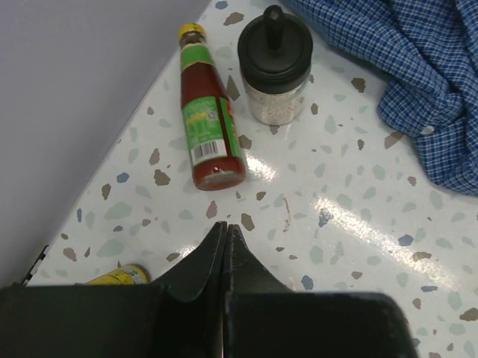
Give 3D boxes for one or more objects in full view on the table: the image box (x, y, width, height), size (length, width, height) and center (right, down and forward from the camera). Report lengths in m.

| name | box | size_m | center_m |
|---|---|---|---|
| red sauce bottle | [179, 24, 67, 166] | [0.199, 0.048, 0.072] | [-0.036, -0.086, 0.313] |

